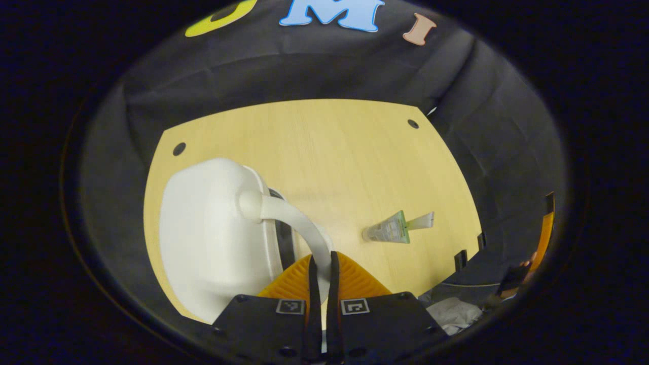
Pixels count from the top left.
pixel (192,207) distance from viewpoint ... 10.1 centimetres.
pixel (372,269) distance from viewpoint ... 35.5 centimetres.
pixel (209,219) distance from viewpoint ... 9.7 centimetres.
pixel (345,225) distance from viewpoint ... 39.2 centimetres.
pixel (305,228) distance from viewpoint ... 11.5 centimetres.
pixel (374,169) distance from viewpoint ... 46.9 centimetres.
